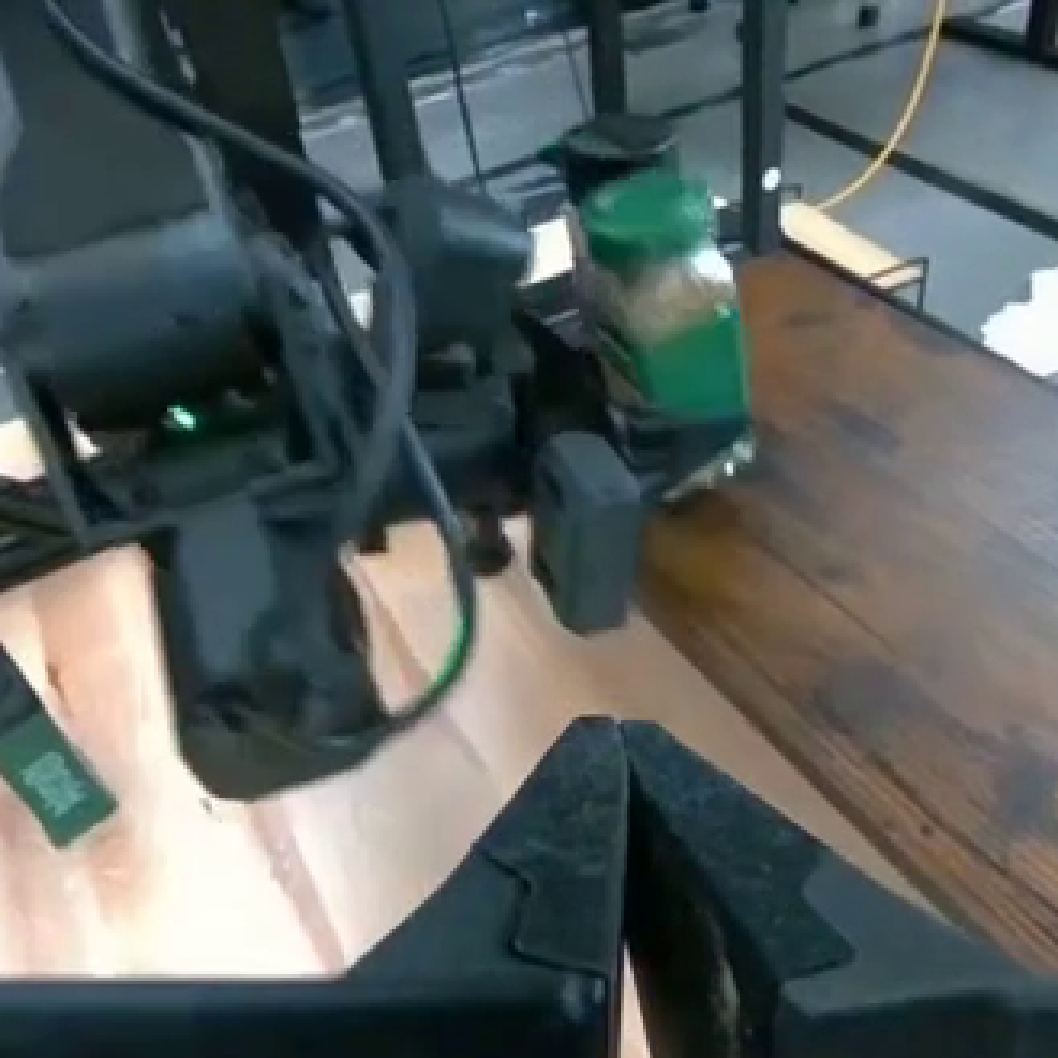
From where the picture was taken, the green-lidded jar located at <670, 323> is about 13.5 inches away.
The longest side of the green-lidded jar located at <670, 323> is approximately 3.2 inches.
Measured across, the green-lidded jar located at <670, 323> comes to 1.8 inches.
